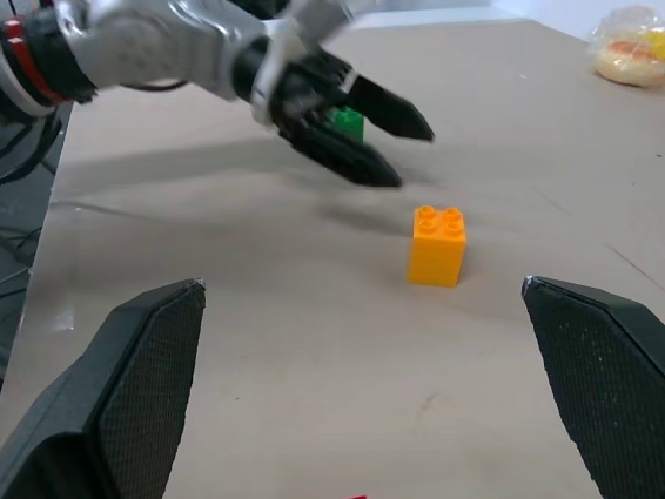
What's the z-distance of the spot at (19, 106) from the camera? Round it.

The depth is 30 cm.

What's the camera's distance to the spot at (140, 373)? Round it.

7 cm, roughly.

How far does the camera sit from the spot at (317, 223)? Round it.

34 cm.

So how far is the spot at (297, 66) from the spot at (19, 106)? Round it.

I get 19 cm.

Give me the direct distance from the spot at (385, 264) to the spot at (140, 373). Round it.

That's roughly 25 cm.

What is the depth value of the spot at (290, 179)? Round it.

Around 38 cm.

